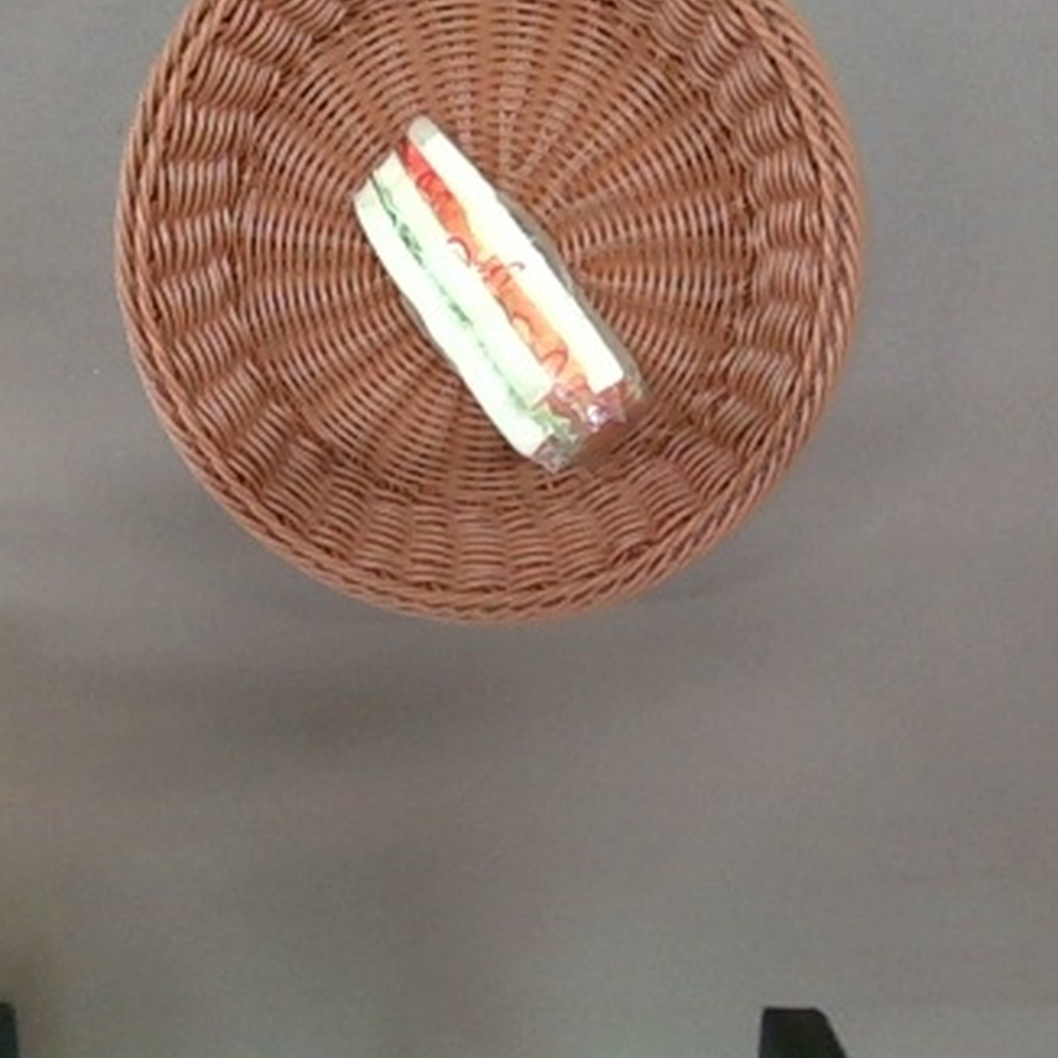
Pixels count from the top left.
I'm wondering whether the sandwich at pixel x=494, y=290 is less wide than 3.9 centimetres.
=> no
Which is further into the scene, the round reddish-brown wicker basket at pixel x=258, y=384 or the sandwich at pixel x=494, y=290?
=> I'd go with the round reddish-brown wicker basket.
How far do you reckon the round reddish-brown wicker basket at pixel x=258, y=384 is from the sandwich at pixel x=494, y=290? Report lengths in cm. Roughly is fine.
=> Approximately 14 centimetres.
